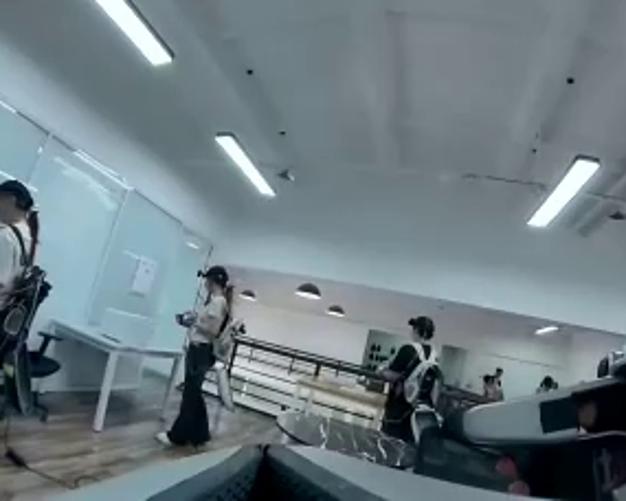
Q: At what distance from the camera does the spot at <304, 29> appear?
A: 315 centimetres
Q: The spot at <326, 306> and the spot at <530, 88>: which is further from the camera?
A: the spot at <326, 306>
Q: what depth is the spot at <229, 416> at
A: 432 centimetres
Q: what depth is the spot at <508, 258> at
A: 481 centimetres
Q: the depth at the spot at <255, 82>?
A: 395 centimetres
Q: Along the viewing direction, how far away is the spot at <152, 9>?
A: 264 centimetres
